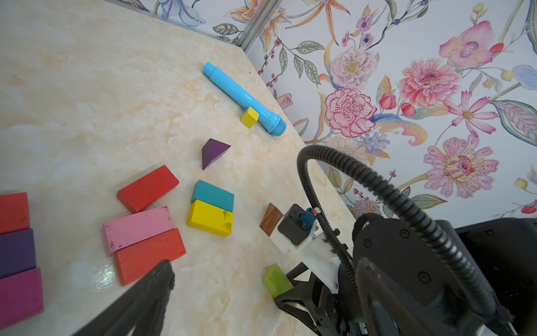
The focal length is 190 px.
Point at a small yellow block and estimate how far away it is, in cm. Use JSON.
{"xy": [209, 218], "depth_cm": 25.4}
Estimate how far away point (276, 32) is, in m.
0.644
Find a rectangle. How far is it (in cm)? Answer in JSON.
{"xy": [136, 259], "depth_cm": 18.4}
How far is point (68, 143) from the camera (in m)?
0.204
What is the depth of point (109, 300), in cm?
17.0
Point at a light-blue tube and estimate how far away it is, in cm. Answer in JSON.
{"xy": [271, 120], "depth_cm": 46.6}
